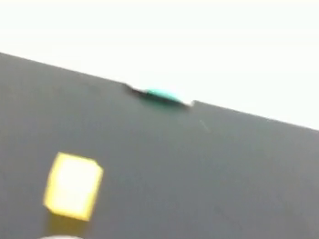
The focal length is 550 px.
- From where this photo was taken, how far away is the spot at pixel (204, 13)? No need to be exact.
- It's 68 cm away.
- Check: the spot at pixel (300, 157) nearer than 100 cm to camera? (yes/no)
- yes
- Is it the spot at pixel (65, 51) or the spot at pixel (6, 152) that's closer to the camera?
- That's the spot at pixel (6, 152).
